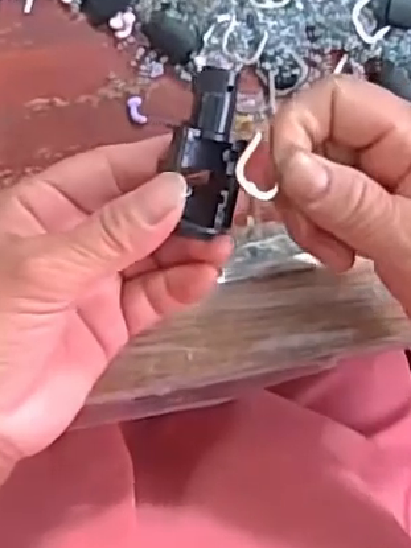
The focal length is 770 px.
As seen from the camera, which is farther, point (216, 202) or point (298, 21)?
point (298, 21)

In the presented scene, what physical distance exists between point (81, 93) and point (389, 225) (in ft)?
0.48

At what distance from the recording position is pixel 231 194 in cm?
24.8

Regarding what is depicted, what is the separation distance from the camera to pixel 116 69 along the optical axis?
0.31m

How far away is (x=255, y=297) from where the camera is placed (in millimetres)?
317

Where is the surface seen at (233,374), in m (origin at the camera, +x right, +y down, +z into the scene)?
(0.011, 0.039, 0.313)

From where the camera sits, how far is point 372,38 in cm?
32.6

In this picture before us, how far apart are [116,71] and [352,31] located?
0.337 ft

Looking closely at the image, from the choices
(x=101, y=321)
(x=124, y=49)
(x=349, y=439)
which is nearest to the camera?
(x=101, y=321)

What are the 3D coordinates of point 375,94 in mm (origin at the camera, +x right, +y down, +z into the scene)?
(53, -56, 236)

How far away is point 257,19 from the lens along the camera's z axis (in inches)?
12.37

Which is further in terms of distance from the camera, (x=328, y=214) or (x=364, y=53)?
(x=364, y=53)

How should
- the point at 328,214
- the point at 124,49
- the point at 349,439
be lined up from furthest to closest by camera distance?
1. the point at 349,439
2. the point at 124,49
3. the point at 328,214

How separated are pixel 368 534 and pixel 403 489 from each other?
0.216 ft

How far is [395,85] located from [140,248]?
0.17 meters

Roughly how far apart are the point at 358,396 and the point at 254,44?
21.5 cm

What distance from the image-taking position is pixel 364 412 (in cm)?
43.8

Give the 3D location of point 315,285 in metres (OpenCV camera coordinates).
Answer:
(0.045, 0.004, 0.321)

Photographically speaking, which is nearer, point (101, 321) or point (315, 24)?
point (101, 321)

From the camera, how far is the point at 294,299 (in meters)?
0.32

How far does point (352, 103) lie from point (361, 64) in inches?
4.11

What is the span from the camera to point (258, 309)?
317 millimetres

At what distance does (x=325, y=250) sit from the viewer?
0.26m
